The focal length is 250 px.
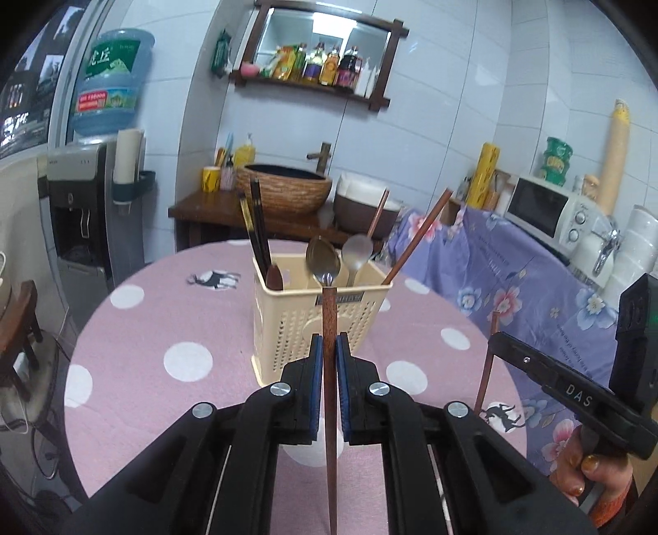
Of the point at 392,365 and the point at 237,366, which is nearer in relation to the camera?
the point at 237,366

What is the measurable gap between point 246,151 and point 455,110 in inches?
43.99

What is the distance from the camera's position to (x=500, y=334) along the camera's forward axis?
0.527 feet

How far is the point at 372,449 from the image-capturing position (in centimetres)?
24.2

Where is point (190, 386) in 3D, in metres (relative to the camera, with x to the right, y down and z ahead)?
(-0.172, 0.136, 0.256)

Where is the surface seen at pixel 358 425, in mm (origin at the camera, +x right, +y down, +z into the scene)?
(8, 43, 64)

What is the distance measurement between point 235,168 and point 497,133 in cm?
145.3

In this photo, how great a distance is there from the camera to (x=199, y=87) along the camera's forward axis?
0.647 metres

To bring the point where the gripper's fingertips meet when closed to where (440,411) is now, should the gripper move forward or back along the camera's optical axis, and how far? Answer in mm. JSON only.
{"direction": "back", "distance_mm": 64}

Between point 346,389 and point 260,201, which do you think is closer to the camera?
point 346,389

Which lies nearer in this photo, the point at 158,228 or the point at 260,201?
the point at 260,201

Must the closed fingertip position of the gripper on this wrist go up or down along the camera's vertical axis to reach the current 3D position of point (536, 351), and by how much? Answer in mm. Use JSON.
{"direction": "down", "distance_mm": 19}

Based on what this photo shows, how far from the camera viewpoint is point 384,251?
0.900m

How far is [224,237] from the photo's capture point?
0.968 meters

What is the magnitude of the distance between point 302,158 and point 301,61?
19.51 inches

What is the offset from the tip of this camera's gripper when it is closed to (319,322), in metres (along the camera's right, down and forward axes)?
(-0.010, 0.012, 0.123)

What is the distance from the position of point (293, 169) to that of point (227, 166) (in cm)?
30.4

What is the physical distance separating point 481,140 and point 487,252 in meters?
0.734

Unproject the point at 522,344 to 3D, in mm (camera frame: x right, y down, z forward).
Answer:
(144, 51, 143)

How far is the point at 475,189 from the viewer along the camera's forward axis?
1.067 metres

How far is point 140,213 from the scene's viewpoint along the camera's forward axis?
76.9 cm

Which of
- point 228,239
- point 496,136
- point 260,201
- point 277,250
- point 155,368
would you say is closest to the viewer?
point 260,201

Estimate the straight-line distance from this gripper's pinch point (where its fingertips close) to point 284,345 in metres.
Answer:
0.138

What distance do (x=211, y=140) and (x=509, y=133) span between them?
5.130 feet

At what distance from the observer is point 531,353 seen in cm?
13.0

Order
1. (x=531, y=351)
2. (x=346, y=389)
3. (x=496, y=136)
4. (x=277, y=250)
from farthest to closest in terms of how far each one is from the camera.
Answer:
(x=496, y=136) → (x=277, y=250) → (x=531, y=351) → (x=346, y=389)

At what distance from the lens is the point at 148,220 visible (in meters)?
0.804
